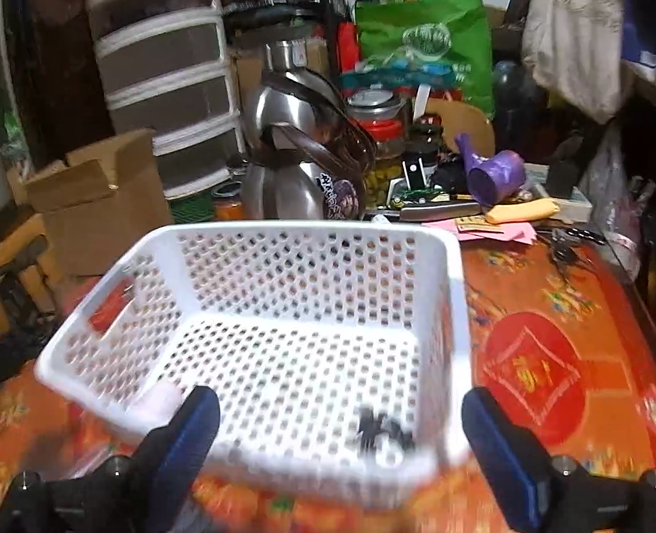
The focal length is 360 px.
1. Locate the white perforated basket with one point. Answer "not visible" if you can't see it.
287,266
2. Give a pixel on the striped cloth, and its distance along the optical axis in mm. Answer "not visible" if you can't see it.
not visible
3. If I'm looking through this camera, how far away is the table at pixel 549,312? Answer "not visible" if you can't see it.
358 mm
